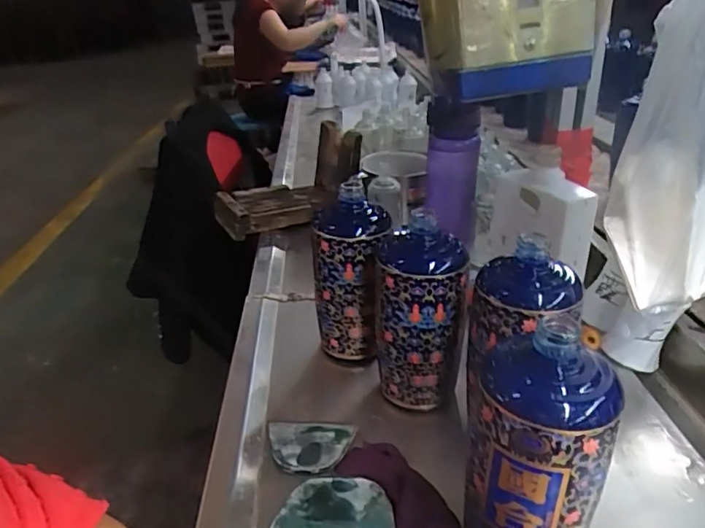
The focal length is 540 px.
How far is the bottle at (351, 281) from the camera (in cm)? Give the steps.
Opposite edges: (357, 177), (335, 359)
Real size ≈ 19.3 cm
Size in pixels = √((357 − 335)² + (359 − 177)²) = 183 px
Distance = focal length × real size ÷ size in pixels = 540 × 19.3 ÷ 183 = 57.0 cm
